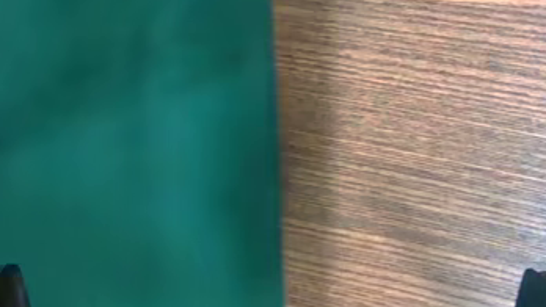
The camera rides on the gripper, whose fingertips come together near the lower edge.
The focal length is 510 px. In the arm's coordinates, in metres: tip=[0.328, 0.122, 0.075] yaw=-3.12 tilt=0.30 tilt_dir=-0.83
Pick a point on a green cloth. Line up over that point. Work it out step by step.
Green cloth: pixel (32, 63)
Where the gripper would land: (335, 157)
Error right in the image ~ -0.115 m
Error up in the image ~ 0.029 m
Image right, in the arm's axes = (cos(yaw), sin(yaw)) = (cos(-3.12), sin(-3.12)) = (-1.000, -0.022)
Image up, in the arm's axes = (-sin(yaw), cos(yaw)) = (0.022, -1.000)
Move = error right * image right + error up * image up = -0.115 * (-1.000, -0.022) + 0.029 * (0.022, -1.000) = (0.116, -0.026) m
Goal = tip + move = (0.328, 0.122) + (0.116, -0.026) = (0.444, 0.096) m
Length of the move = sqrt(0.116**2 + (-0.026)**2) = 0.119 m
Already lined up (within 0.02 m)? 0.119 >= 0.02, so no
